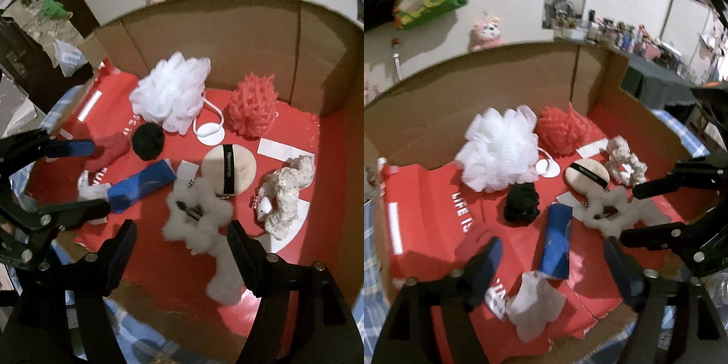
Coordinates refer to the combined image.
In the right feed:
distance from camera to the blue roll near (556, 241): 15.1 centimeters
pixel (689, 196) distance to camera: 18.2 centimeters
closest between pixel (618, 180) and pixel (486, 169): Pixel (486, 169)
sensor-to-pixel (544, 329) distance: 11.3 centimeters
